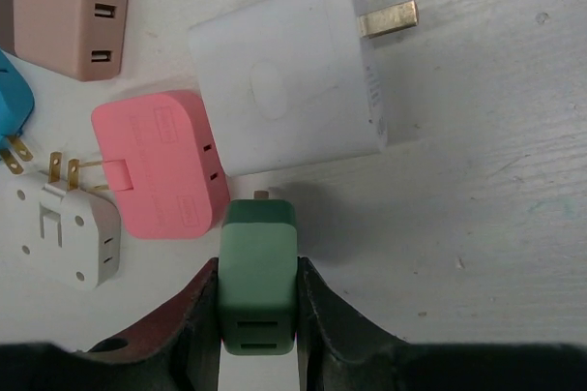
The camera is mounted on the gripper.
Comparing the brown adapter at pixel (59,14) with the blue adapter at pixel (1,101), which one lies farther from the fingertips of the gripper? Answer: blue adapter
Horizontal direction for moving the brown adapter at pixel (59,14) to the pink adapter at pixel (162,167)? (left/right) Answer: right
Which way does the pink adapter at pixel (162,167) have to go in the picture to reach the brown adapter at pixel (59,14)? Up or down? Answer: up
